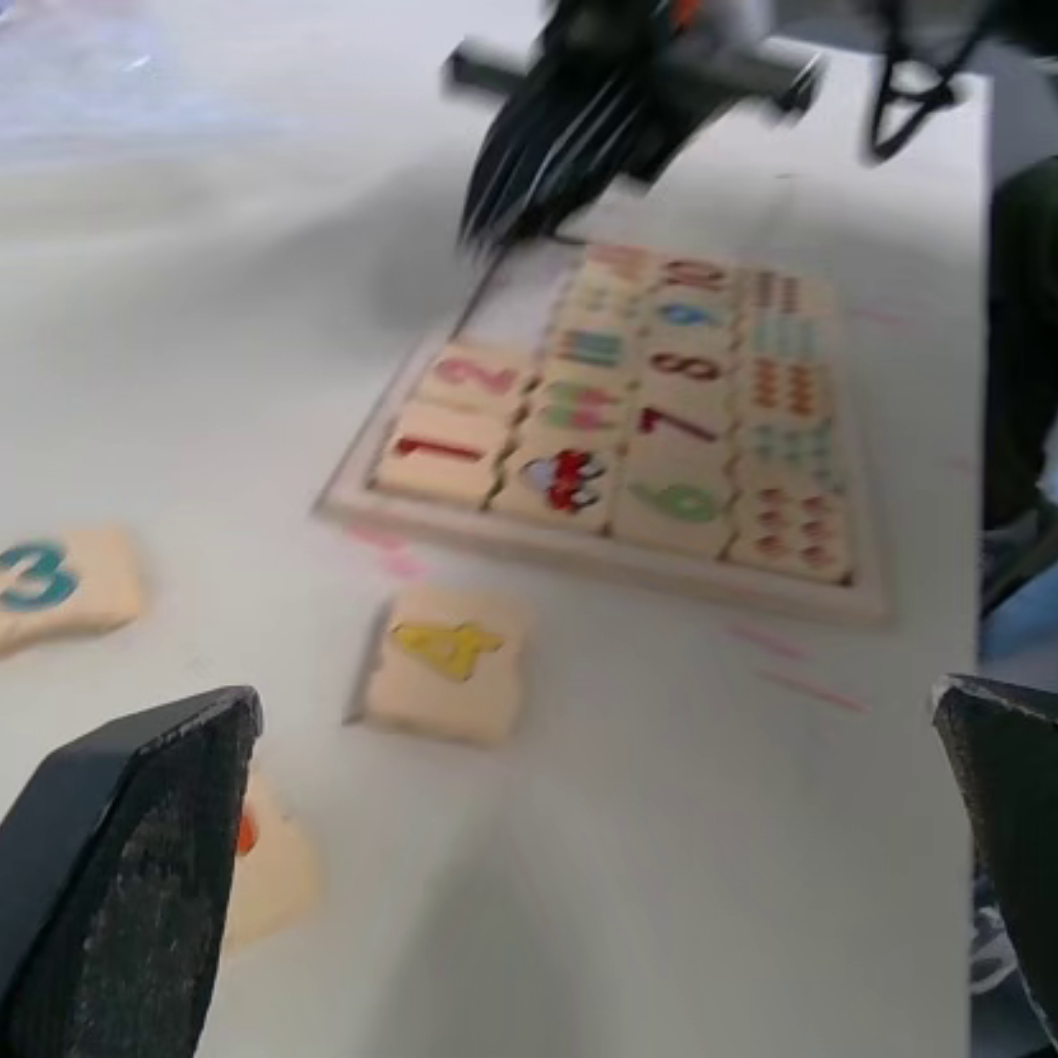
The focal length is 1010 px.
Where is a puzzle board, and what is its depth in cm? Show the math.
Pixel: (633, 414)
Endpoints: (404, 366), (859, 457)
Span in pixels = √((859 - 404)² + (457 - 366)²) = 464 px
Actual span ≈ 12.9 cm
Depth = focal length × actual span / span in pixels = 1010 × 12.9 / 464 = 28.1 cm
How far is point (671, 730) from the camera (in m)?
0.192
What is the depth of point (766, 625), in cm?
22.0
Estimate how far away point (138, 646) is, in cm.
19.1
